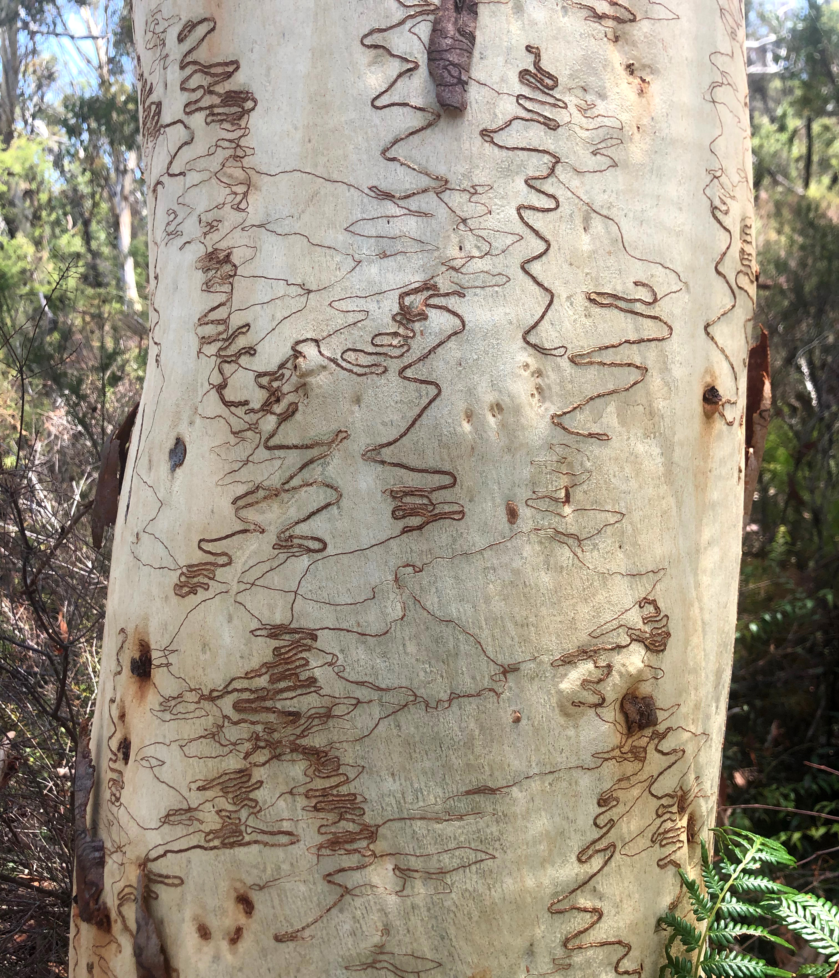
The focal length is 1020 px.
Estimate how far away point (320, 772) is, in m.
0.507
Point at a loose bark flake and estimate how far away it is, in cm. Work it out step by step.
Location: (757, 417)
Opposite edges: (743, 532), (763, 329)
Span in the image = √((763 − 743)² + (532 − 329)²) = 204 px
Physical span ≈ 13.0 cm
Distance from the camera = focal length × physical span ÷ span in the image = 1020 × 13.0 ÷ 204 = 65.0 cm
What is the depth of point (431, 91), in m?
0.522
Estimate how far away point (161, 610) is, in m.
0.547
